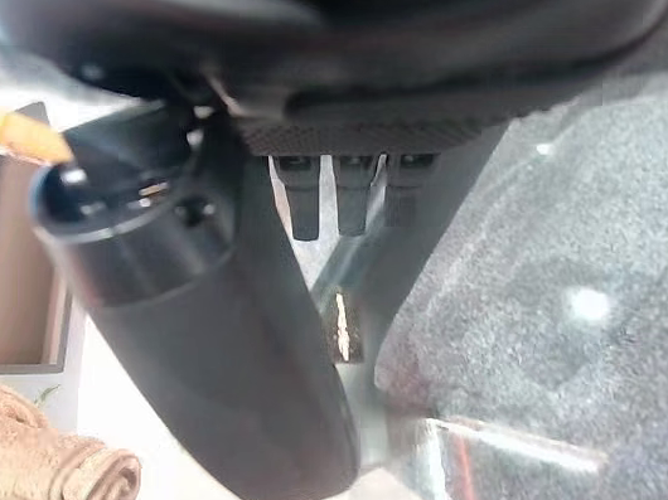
Could you check if pixel (474, 306) is closer to the camera than 30 cm? Write 1 for yes and 0 for no. 0
Could you check if pixel (584, 344) is closer to the camera than 100 cm? Write 1 for yes and 0 for no. 1
Could you check if pixel (227, 156) is closer to the camera than 3 cm? Write 1 for yes and 0 for no. 0
Could you check if pixel (303, 287) is closer to the camera than 6.6 cm? Write 1 for yes and 0 for no. 0
